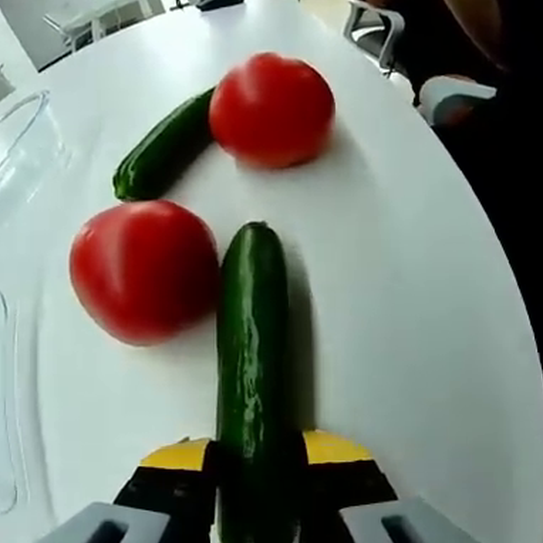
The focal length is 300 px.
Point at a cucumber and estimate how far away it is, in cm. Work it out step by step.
Position in the image: (255, 391)
Edge pixels: (218, 406), (291, 404)
Size in pixels = sqrt((291 - 218)^2 + (406 - 404)^2) = 73 px
Actual size: about 2.8 cm
Distance from the camera = focal length * actual size / size in pixels = 300 * 2.8 / 73 = 11.5 cm
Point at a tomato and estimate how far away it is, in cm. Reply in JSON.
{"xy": [144, 269], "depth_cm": 11.1}
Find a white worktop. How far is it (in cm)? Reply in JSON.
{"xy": [415, 299], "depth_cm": 14.1}
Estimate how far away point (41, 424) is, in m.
0.142
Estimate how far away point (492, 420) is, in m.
0.110
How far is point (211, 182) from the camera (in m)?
0.189
